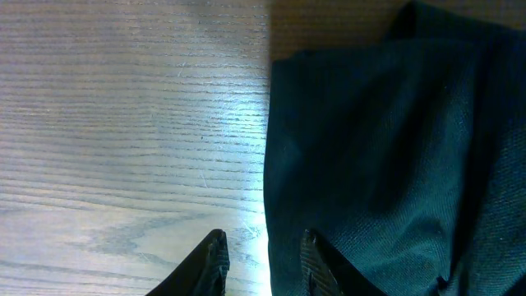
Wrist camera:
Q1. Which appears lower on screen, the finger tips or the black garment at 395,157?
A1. The finger tips

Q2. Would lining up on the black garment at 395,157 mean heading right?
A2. Yes

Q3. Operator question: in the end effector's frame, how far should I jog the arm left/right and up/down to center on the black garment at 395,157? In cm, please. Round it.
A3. Right 5cm, up 2cm

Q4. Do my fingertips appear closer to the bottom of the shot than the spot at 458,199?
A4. Yes

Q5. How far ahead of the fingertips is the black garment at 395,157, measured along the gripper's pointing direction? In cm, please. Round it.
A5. 2cm

